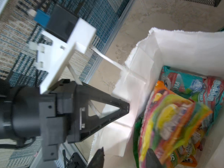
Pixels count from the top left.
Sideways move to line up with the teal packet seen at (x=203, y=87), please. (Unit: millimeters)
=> Approximately 157 mm right.
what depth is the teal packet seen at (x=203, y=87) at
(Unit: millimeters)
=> Approximately 242 mm.
